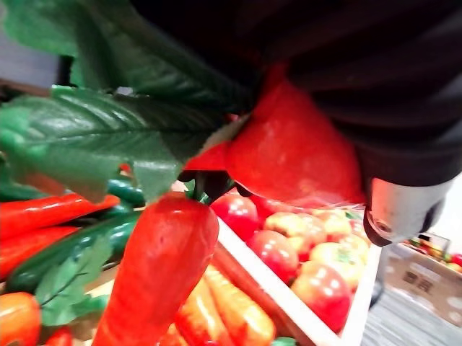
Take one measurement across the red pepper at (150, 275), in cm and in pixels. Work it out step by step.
Real size ≈ 3.8 cm
Edge pixels: (122, 261), (188, 294)
Size in pixels = √((188 − 122)² + (294 − 261)²) = 74 px
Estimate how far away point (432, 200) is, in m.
0.066
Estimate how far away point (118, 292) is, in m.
0.117
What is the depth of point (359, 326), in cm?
23.9
